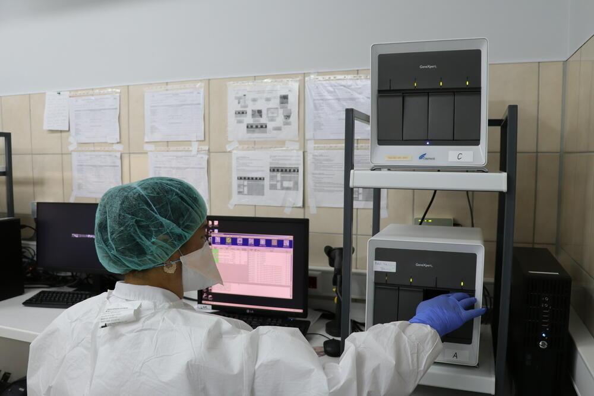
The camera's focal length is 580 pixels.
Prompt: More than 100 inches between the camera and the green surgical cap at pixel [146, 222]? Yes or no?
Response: No.

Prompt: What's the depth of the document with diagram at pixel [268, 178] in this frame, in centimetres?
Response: Approximately 225 centimetres.

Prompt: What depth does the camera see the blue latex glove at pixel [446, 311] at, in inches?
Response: Approximately 58 inches.

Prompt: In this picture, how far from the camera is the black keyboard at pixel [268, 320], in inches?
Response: Approximately 78 inches.

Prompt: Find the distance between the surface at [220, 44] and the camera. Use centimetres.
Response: Approximately 229 centimetres.

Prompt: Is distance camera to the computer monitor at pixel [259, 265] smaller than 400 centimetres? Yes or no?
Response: Yes.

